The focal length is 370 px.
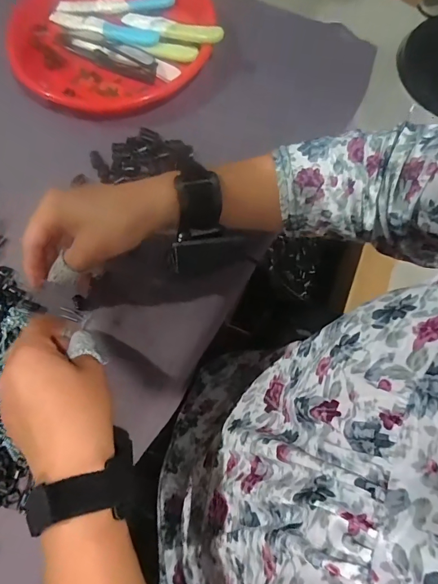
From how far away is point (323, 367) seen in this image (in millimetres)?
248

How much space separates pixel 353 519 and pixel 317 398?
0.078m

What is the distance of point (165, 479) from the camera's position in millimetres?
395

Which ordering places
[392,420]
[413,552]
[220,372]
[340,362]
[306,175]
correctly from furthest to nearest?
[220,372] > [306,175] > [340,362] > [392,420] > [413,552]

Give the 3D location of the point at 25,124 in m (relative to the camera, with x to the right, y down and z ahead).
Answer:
(-0.238, -0.205, 0.450)

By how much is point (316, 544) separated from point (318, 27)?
58.8cm

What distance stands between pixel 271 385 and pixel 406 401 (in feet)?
0.431

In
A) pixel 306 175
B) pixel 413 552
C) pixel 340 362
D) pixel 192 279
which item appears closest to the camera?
pixel 413 552

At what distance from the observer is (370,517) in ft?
0.578

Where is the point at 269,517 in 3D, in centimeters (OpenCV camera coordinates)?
(3.1, 14.1, 23.1)

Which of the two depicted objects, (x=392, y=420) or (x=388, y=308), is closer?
(x=392, y=420)

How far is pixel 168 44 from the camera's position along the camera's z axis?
0.476 metres

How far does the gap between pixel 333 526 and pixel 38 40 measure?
23.73 inches

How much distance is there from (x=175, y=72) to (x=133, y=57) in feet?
0.169

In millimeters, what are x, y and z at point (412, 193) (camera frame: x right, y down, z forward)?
(143, -72, 288)

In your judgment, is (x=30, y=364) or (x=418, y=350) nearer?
(x=418, y=350)

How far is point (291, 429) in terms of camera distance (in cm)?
26.9

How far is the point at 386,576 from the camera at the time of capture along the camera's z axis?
151 millimetres

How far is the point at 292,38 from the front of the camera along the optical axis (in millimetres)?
539

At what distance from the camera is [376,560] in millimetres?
157

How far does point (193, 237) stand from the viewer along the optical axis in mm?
311

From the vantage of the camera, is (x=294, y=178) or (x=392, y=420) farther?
(x=294, y=178)

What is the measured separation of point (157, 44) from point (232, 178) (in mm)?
293
